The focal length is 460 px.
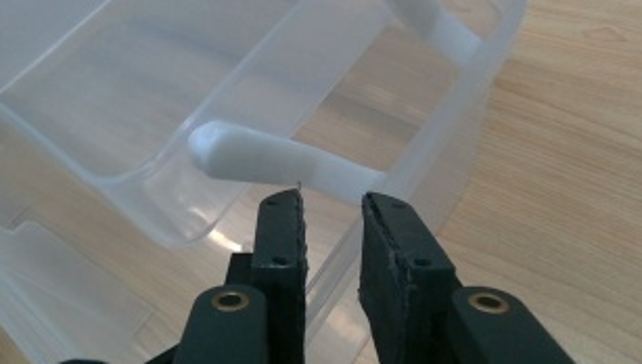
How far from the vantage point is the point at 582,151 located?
22.9cm

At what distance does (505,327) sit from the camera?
67 millimetres

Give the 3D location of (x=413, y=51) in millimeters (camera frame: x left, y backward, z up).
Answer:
(-56, -287, 80)

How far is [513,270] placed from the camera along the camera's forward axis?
0.201 meters

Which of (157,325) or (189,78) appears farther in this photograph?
(189,78)

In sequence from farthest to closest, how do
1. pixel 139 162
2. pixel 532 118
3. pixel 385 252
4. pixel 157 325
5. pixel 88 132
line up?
pixel 88 132 > pixel 139 162 > pixel 532 118 > pixel 157 325 > pixel 385 252

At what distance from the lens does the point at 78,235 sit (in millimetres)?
248

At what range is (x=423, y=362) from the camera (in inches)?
3.11

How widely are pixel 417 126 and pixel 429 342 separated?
7.40 inches

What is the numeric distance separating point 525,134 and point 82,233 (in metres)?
0.246

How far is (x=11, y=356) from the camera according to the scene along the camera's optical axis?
21.2 cm

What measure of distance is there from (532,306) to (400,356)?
0.136 meters

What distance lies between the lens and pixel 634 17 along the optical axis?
27.4 centimetres

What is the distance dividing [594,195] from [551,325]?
0.068 m

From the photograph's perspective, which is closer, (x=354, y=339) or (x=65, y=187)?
(x=354, y=339)

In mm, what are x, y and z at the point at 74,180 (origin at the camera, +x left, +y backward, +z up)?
(153, -272, 1)

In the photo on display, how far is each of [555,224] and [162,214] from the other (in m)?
0.196

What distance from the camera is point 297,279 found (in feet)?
0.256

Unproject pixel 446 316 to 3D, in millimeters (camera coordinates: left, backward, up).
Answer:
(-21, -76, -23)

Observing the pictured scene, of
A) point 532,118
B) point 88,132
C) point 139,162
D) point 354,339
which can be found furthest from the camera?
point 88,132

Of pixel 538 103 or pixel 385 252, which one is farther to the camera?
pixel 538 103

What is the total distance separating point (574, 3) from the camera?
0.947 ft

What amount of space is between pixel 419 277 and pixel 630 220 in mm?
177
